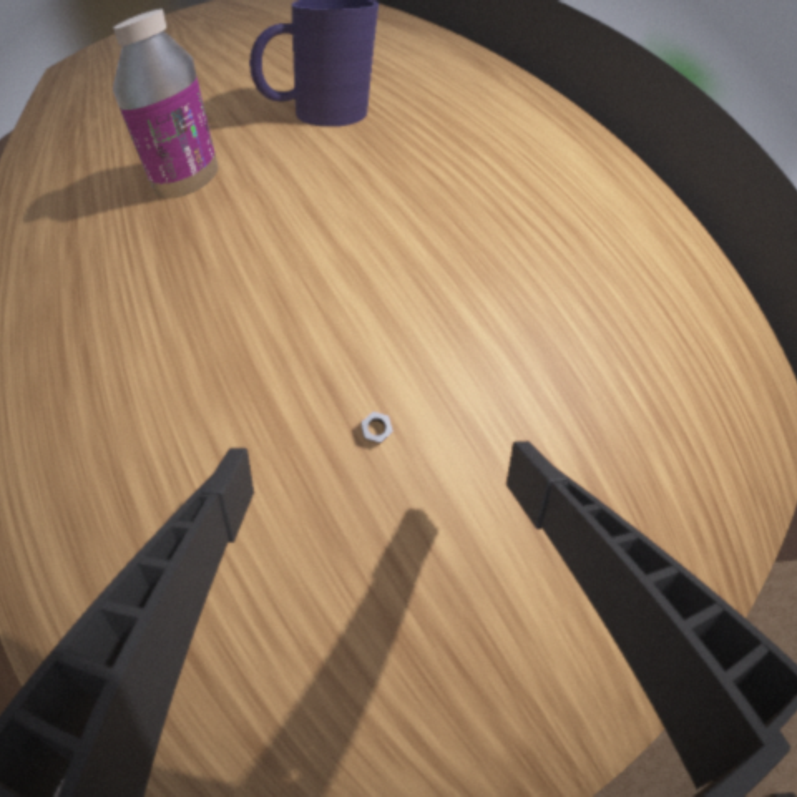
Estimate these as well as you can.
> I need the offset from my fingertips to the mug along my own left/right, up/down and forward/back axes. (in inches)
You'd move 1.2 inches to the left, 9.5 inches up and 5.9 inches forward.
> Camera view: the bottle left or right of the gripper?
Left!
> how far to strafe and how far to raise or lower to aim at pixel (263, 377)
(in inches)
Needs 2.2 inches to the left and 0.7 inches up to point at pixel (263, 377).
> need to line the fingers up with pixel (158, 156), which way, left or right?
Left.
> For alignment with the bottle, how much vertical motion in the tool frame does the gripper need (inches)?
You need 7.2 inches up.
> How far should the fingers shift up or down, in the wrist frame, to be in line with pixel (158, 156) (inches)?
Should be 6.3 inches up.
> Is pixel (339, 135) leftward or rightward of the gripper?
Looks like left.
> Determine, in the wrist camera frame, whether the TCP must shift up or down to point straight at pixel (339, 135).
In the picture, up.
